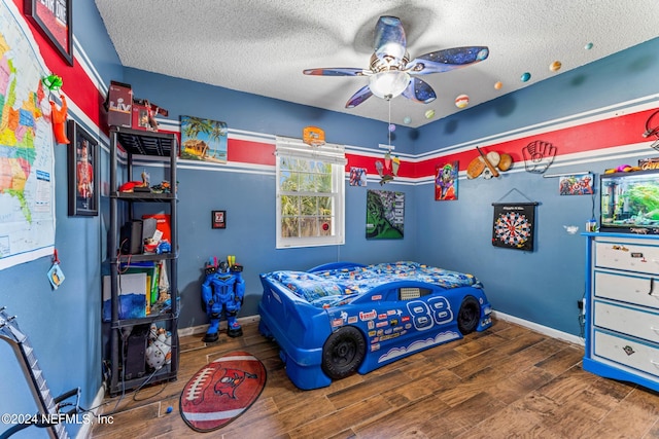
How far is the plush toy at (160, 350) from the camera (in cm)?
202.3
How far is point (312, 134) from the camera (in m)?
3.565
